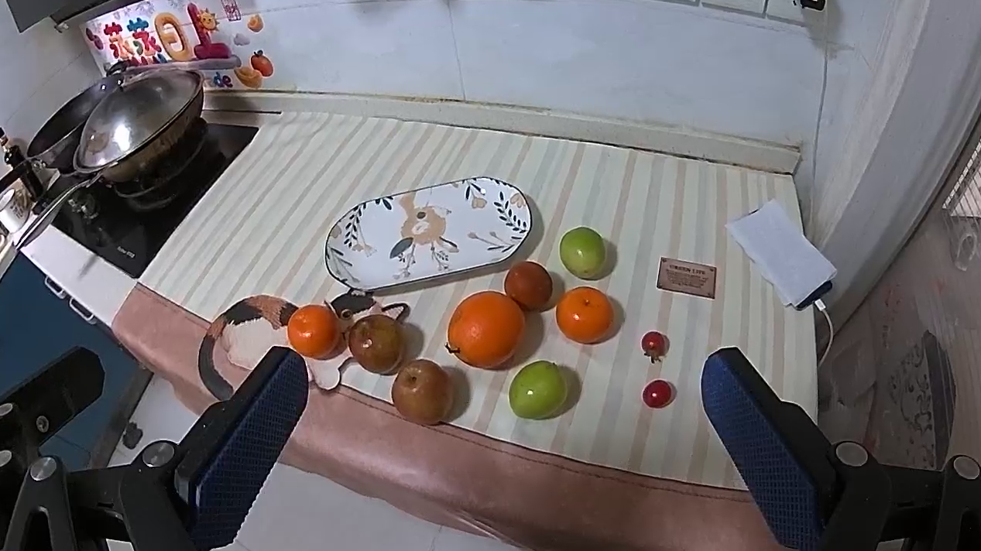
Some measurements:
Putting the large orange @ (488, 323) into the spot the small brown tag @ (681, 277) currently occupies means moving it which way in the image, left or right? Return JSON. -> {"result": "right"}
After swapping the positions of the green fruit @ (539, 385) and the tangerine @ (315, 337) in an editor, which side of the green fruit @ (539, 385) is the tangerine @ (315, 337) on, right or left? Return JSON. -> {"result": "right"}
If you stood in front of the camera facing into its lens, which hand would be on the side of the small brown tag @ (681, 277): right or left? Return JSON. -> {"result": "left"}
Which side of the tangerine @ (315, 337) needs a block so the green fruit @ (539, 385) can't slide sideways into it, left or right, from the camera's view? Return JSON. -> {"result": "right"}
